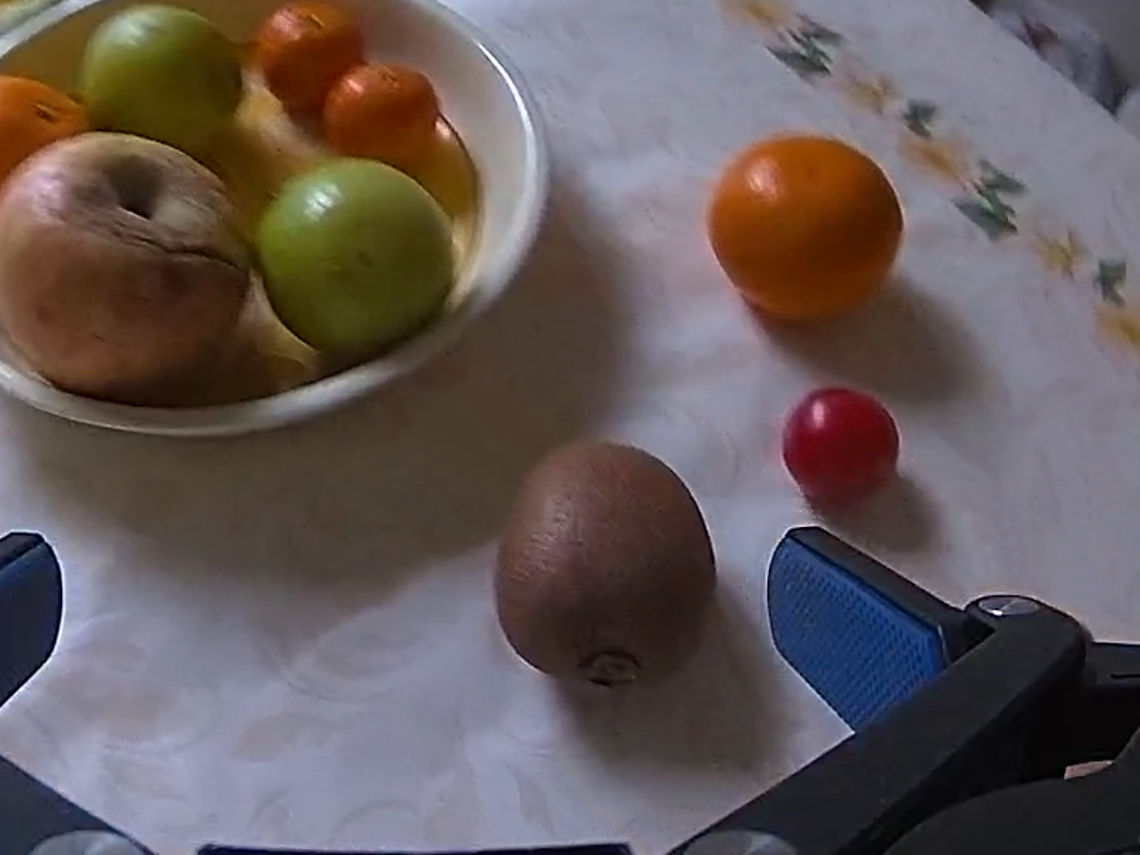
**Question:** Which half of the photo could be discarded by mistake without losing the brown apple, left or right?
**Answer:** Right

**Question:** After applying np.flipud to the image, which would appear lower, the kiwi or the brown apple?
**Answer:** The brown apple

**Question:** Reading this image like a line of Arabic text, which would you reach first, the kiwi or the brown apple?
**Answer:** The kiwi

